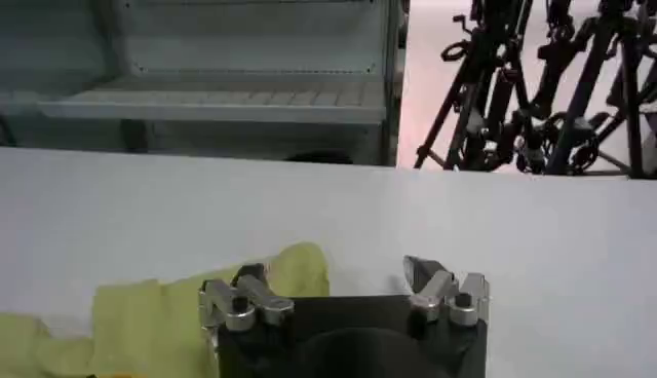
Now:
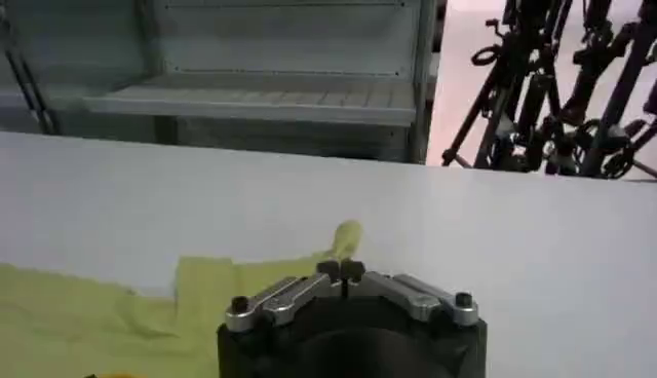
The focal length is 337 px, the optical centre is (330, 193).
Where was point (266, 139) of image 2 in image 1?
[238, 140]
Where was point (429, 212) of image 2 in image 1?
[386, 219]
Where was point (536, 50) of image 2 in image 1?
[502, 46]
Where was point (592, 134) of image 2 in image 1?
[559, 127]
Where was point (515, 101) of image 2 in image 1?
[484, 96]
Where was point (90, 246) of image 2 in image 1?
[14, 273]
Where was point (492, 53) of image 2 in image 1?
[461, 49]
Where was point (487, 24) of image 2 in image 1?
[454, 19]
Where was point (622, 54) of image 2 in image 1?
[584, 49]
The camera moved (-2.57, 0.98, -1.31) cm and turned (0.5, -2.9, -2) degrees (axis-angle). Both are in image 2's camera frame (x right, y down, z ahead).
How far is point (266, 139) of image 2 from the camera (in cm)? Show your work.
Same point in image 1: (238, 140)
Lens distortion: small
With the camera's turn undone = (238, 140) rotated by (-0.5, 2.9, 2) degrees = (258, 141)
Shift in x = 258 - 266 = -8 px, too small to triangulate
Estimated depth: about 121.1 cm
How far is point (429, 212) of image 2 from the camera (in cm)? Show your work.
Same point in image 1: (386, 219)
Lens distortion: small
With the camera's turn undone = (386, 219) rotated by (-0.5, 2.9, 2) degrees = (403, 224)
Shift in x = 403 - 429 = -26 px
Pixels from centre = 403 - 330 = 73 px
Depth = (focal length * move right - pixels from centre * move ahead) / shift = (337 * (-2.57) - 73 * (-1.31)) / (-26) = (-866.09 - (-95.63)) / (-26) = -770.46 / (-26) = 29.6 cm
